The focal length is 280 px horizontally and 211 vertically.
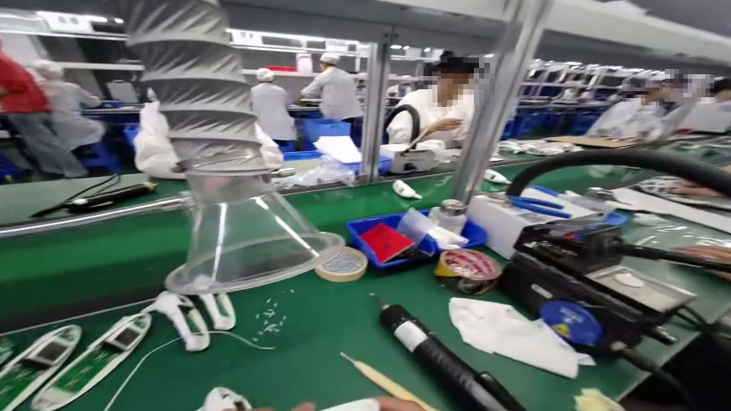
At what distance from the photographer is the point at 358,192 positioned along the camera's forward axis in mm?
888

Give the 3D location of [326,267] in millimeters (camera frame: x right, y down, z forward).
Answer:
(-62, 131, 423)

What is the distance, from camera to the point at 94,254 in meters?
0.38

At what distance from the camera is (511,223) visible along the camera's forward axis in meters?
0.48

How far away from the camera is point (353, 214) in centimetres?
92.2

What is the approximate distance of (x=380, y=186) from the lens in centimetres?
96.7

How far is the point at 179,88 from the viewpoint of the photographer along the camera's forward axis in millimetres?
204

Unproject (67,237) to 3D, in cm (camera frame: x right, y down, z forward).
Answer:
(-45.8, 6.5, 38.2)

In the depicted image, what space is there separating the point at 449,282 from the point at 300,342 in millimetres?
234

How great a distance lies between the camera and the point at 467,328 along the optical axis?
0.34 meters

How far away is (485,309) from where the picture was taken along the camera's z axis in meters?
0.37

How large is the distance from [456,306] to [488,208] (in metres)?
0.24

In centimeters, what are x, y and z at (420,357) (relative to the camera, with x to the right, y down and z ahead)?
(5.9, 22.0, 29.3)

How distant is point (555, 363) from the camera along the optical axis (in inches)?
12.14
